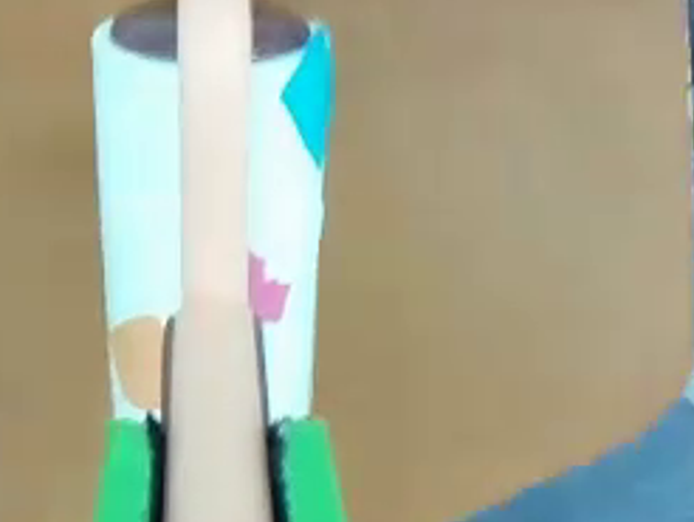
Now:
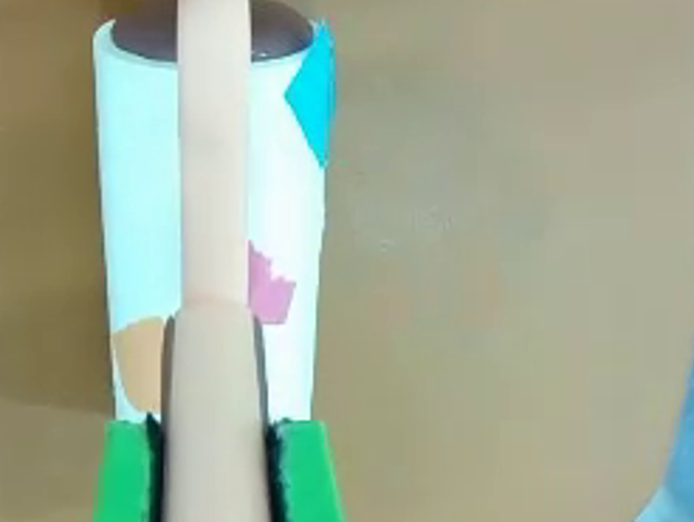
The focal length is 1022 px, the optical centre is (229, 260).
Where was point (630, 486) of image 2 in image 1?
[661, 370]
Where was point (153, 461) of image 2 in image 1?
on the gripper
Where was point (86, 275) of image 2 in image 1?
hidden
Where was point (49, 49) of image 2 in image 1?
hidden
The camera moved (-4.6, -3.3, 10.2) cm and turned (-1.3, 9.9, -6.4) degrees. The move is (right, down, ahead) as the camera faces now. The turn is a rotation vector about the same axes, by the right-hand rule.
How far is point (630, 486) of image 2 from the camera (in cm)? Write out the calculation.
Same point in image 1: (661, 370)
Lens distortion: too large to triangulate
Depth by eye ≈ 39.9 cm
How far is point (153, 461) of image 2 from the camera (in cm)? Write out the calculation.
Same point in image 1: it moves with the camera, so can't triangulate
Depth by eye ≈ 14.8 cm
